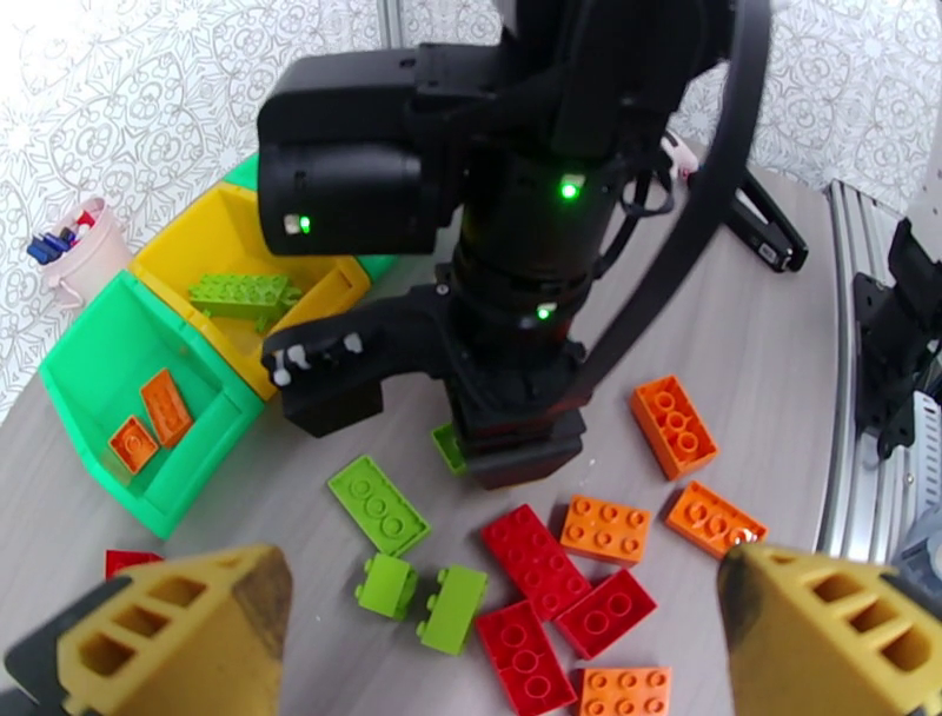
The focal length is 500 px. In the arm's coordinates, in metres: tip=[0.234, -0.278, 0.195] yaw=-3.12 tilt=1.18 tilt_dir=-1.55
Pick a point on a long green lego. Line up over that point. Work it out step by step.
Long green lego: at (360, 485)
Spot straight below the gripper: (501, 644)
Offset right in the image ≈ -0.084 m
Offset up in the image ≈ 0.096 m
Image right, in the arm's axes = (cos(yaw), sin(yaw)) = (cos(-3.12), sin(-3.12)) = (-1.000, -0.022)
Image up, in the arm's axes = (-sin(yaw), cos(yaw)) = (0.022, -1.000)
Move = offset right × image right + offset up × image up = -0.084 × (-1.000, -0.022) + 0.096 × (0.022, -1.000) = (0.086, -0.094) m
Goal = tip + move = (0.234, -0.278) + (0.086, -0.094) = (0.320, -0.372) m
Length of the move = √(0.086² + (-0.094)²) = 0.127 m
Lined up to begin with (within 0.02 m)? 0.127 ≥ 0.02, so no
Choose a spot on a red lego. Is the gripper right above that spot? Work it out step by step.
Red lego: at (537, 687)
Spot straight below the gripper: (501, 644)
Offset right in the image ≈ 0.018 m
Offset up in the image ≈ -0.025 m
Image right, in the arm's axes = (cos(yaw), sin(yaw)) = (cos(-3.12), sin(-3.12)) = (-1.000, -0.022)
Image up, in the arm's axes = (-sin(yaw), cos(yaw)) = (0.022, -1.000)
Move = offset right × image right + offset up × image up = 0.018 × (-1.000, -0.022) + (-0.025) × (0.022, -1.000) = (-0.019, 0.025) m
Goal = tip + move = (0.234, -0.278) + (-0.019, 0.025) = (0.215, -0.253) m
Length of the move = √((-0.019)² + 0.025²) = 0.031 m
Lined up (within 0.02 m)? 0.031 ≥ 0.02, so no
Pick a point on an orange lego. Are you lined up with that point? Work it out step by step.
Orange lego: at (665, 413)
Spot straight below the gripper: (501, 644)
Offset right in the image ≈ 0.108 m
Offset up in the image ≈ 0.137 m
Image right, in the arm's axes = (cos(yaw), sin(yaw)) = (cos(-3.12), sin(-3.12)) = (-1.000, -0.022)
Image up, in the arm's axes = (-sin(yaw), cos(yaw)) = (0.022, -1.000)
Move = offset right × image right + offset up × image up = 0.108 × (-1.000, -0.022) + 0.137 × (0.022, -1.000) = (-0.105, -0.139) m
Goal = tip + move = (0.234, -0.278) + (-0.105, -0.139) = (0.129, -0.417) m
Length of the move = √((-0.105)² + (-0.139)²) = 0.174 m
Lined up (within 0.02 m)? 0.174 ≥ 0.02, so no
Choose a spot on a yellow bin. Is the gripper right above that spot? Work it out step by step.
Yellow bin: at (213, 237)
Spot straight below the gripper: (501, 644)
Offset right in the image ≈ -0.255 m
Offset up in the image ≈ 0.299 m
Image right, in the arm's axes = (cos(yaw), sin(yaw)) = (cos(-3.12), sin(-3.12)) = (-1.000, -0.022)
Image up, in the arm's axes = (-sin(yaw), cos(yaw)) = (0.022, -1.000)
Move = offset right × image right + offset up × image up = -0.255 × (-1.000, -0.022) + 0.299 × (0.022, -1.000) = (0.262, -0.293) m
Goal = tip + move = (0.234, -0.278) + (0.262, -0.293) = (0.496, -0.571) m
Length of the move = √(0.262² + (-0.293)²) = 0.393 m
Lined up (within 0.02 m)? 0.393 ≥ 0.02, so no
